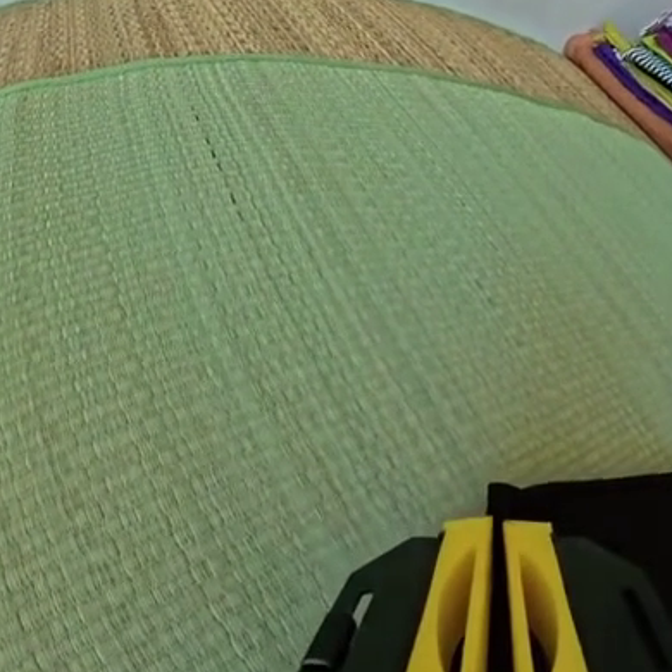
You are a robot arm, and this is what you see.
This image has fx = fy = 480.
How far does the point at 133,297 lie from the point of view of this shot? In cm, please. Roughly is fine. Just the number.
=> 29
How far does the point at 612,471 lie from the point of view of this shot? In cm, please. Roughly is fine. Just the number.
=> 30
How far does the point at 214,285 lie from the point of view of this shot? In cm, please. Roughly is fine. Just the number.
=> 31
How far does the point at 128,350 lie from the point of view of this shot? In cm, please. Roughly is fine. Just the number.
=> 27
How far does the point at 257,448 lie from the point of view of this shot? In cm, please. Roughly is fine. Just the number.
=> 25
How far does the point at 378,238 lie from the point of view of this shot? In cm, please. Roughly is fine. Just the number.
=> 37
Work out how far the point at 123,360 is from the camera's viewpoint. In cm, please. Roughly is fine. Just the number.
=> 26
I'm wondering how far the point at 214,285 is from the point at 128,350. In cm, please. Roughly is fine. Just the number.
=> 7
